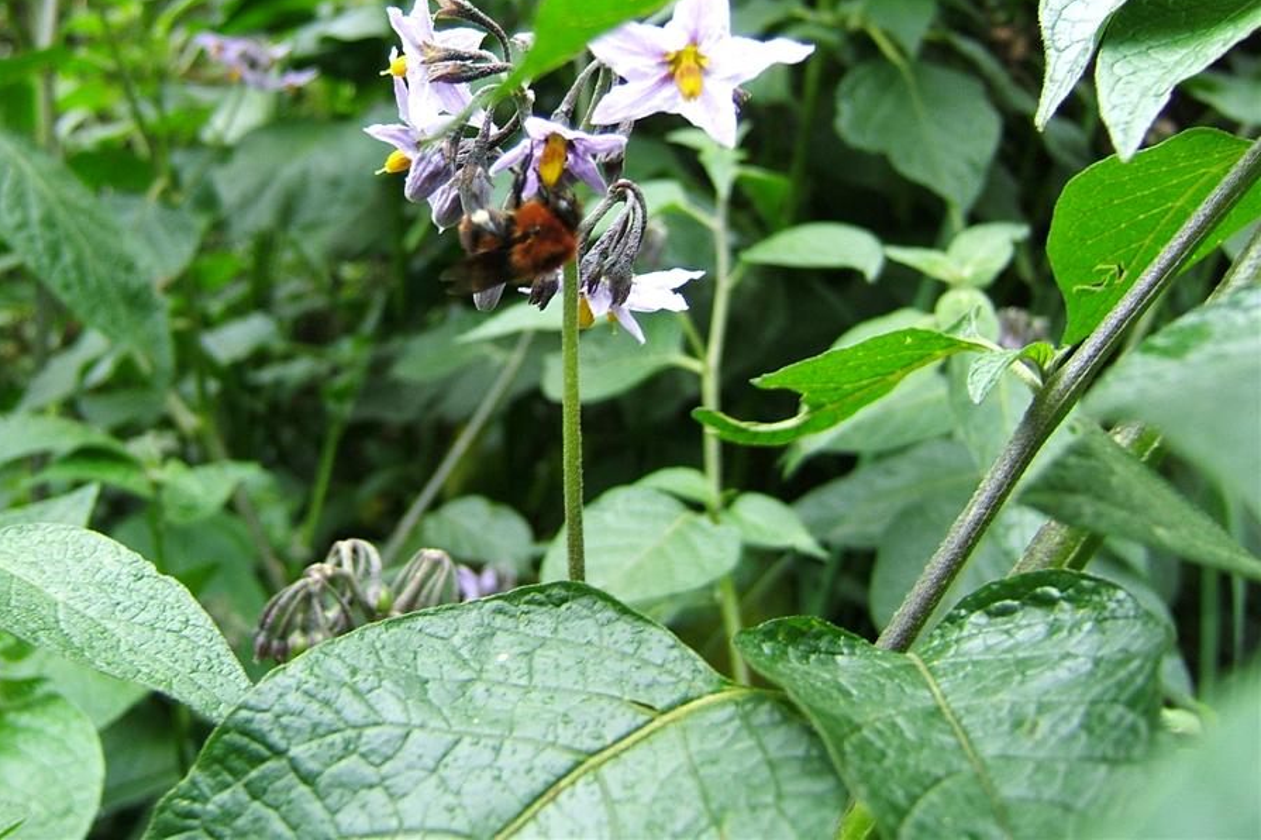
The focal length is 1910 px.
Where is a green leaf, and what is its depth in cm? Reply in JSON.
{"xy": [96, 610], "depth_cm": 24.9}
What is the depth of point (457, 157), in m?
0.27
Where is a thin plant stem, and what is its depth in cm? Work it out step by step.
Location: (713, 439)
Edge pixels: (717, 192), (738, 681)
Apparent span = √((738 - 717)² + (681 - 192)²) = 489 px
Physical span ≈ 10.8 cm
Distance from the camera = focal length · physical span / apparent span = 1910 · 10.8 / 489 = 42.2 cm
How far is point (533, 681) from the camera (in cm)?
22.9
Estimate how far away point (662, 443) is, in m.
0.57
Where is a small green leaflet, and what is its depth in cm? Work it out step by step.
Location: (839, 384)
Edge pixels: (717, 433), (971, 341)
Apparent span = √((971 - 717)² + (433 - 341)²) = 270 px
Physical span ≈ 3.7 cm
Distance from the camera = focal length · physical span / apparent span = 1910 · 3.7 / 270 = 26.2 cm
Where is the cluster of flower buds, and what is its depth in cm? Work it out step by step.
Location: (364, 595)
Edge pixels: (259, 620), (507, 572)
Apparent span = √((507 - 259)² + (620 - 572)²) = 253 px
Physical span ≈ 4.4 cm
Distance from the camera = focal length · physical span / apparent span = 1910 · 4.4 / 253 = 33.2 cm
